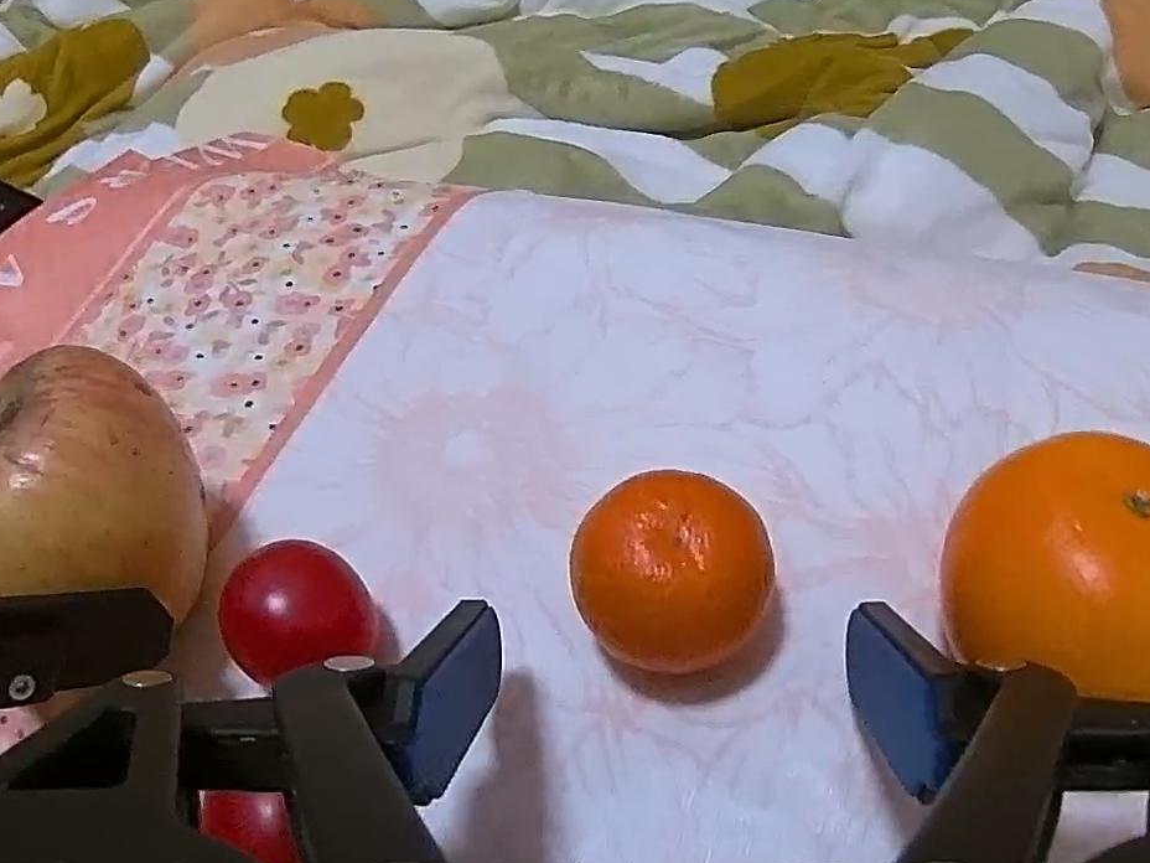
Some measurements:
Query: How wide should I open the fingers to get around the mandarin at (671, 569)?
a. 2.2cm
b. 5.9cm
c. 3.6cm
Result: c.
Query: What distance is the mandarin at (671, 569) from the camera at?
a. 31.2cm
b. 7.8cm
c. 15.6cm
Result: c.
